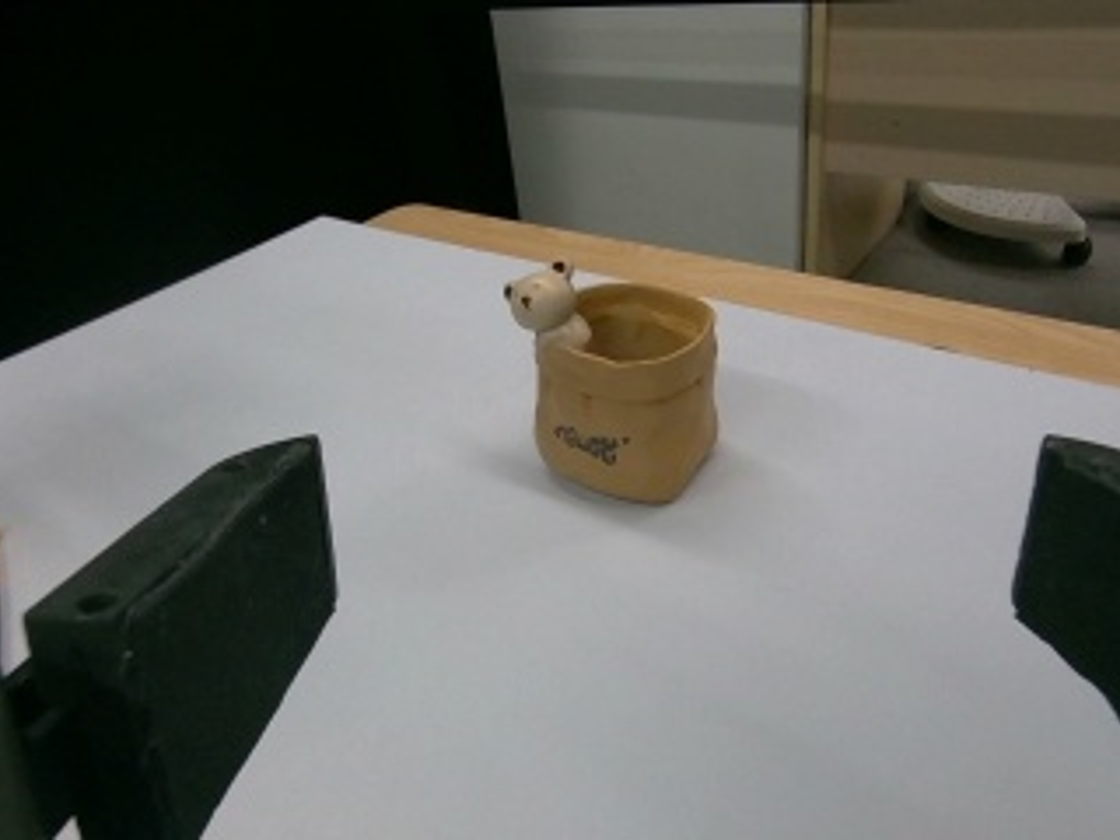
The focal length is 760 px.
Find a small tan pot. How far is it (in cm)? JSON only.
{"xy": [628, 414], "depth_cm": 31.1}
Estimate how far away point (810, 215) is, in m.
1.530
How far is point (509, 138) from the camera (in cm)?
176.0
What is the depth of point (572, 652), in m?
0.281
